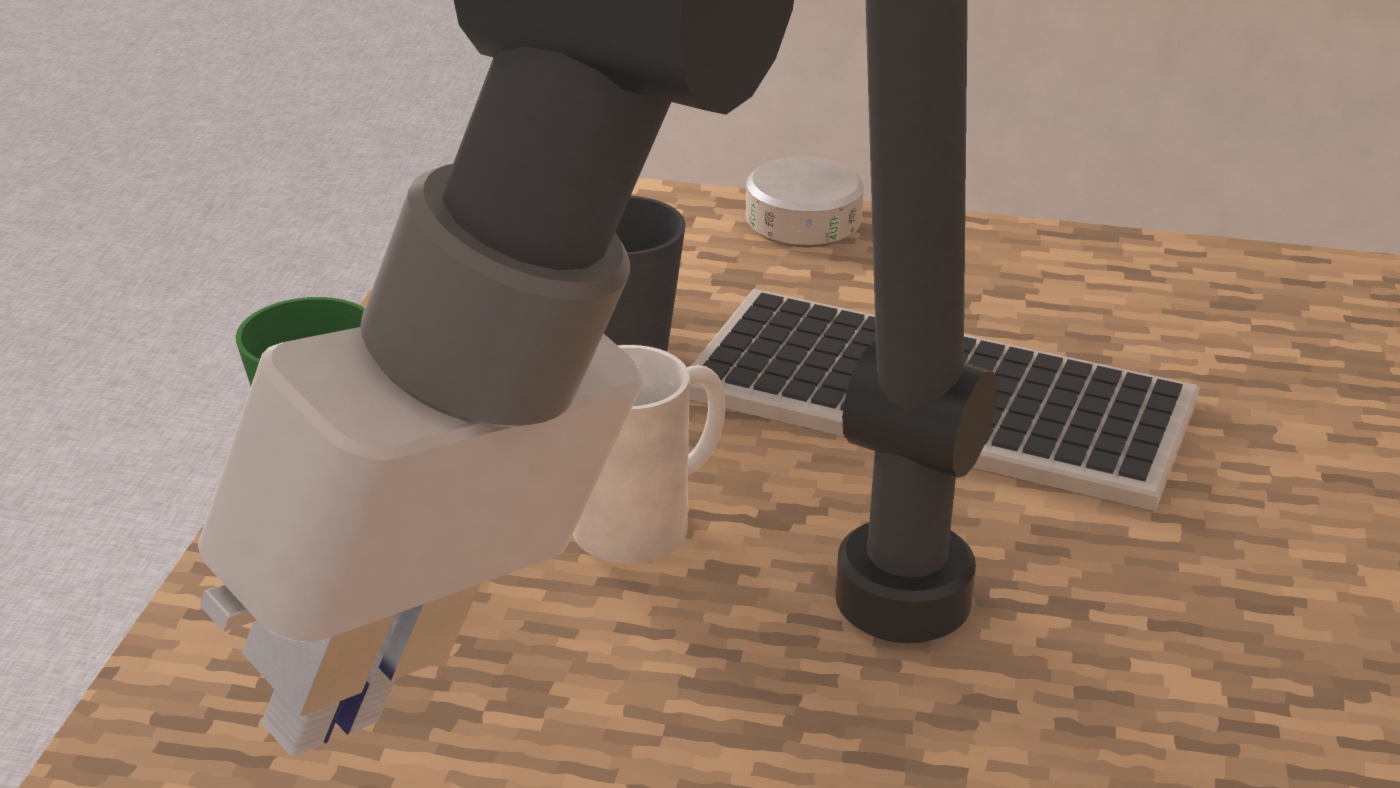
Prompt: the can near 804,201 or the mug near 651,464 nearer to camera
1) the mug
2) the can
Response: 1) the mug

Prompt: the spot at pixel 957,179 or the spot at pixel 780,301 nearer to camera
1) the spot at pixel 780,301
2) the spot at pixel 957,179
Response: 2) the spot at pixel 957,179

Prompt: the spot at pixel 650,216 or the spot at pixel 618,488 nearer to camera
1) the spot at pixel 618,488
2) the spot at pixel 650,216
Response: 1) the spot at pixel 618,488

Prompt: the spot at pixel 307,324 or the spot at pixel 944,517 nearer to camera
1) the spot at pixel 944,517
2) the spot at pixel 307,324
Response: 1) the spot at pixel 944,517

Prompt: The spot at pixel 923,209 further away than the keyboard near 1036,410?
1) Yes
2) No
Response: 2) No

Prompt: Length of the straight line joining the spot at pixel 944,517 and the keyboard near 1036,410?
1) 206 mm
2) 402 mm
3) 54 mm
4) 105 mm
Response: 1) 206 mm

